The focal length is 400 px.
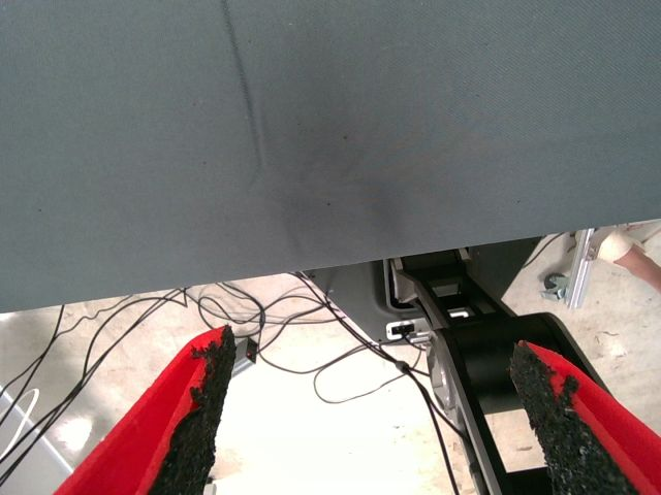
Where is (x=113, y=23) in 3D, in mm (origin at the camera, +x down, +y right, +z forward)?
(-102, -100, 177)

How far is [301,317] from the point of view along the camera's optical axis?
4.660 ft

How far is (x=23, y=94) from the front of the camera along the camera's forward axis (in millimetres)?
189

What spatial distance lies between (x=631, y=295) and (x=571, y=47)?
1647 millimetres

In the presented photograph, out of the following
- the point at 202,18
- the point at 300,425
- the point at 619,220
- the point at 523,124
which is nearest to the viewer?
the point at 202,18

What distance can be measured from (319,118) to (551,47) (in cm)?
12.0

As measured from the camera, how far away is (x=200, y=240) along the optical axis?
0.238m

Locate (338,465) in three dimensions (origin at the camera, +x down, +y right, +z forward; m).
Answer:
(1.032, 0.004, 1.920)

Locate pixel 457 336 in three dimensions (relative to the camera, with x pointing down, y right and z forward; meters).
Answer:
(0.115, 0.161, 0.540)

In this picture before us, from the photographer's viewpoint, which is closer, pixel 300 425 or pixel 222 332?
pixel 222 332

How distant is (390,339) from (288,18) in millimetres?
959

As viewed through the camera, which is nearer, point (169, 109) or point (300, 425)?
point (169, 109)

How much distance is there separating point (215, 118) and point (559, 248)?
4.604 feet

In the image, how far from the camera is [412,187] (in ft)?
0.758

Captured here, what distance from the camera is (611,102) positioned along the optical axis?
21.4cm

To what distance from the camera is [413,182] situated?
0.751 feet

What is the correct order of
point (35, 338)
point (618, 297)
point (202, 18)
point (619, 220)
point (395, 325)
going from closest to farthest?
point (202, 18)
point (619, 220)
point (395, 325)
point (35, 338)
point (618, 297)

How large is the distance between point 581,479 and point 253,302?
53.20 inches

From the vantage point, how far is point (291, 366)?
154.5cm

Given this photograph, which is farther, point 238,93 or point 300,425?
point 300,425

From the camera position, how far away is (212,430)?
8.0cm

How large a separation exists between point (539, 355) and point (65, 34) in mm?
223

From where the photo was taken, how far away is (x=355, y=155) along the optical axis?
0.218 meters
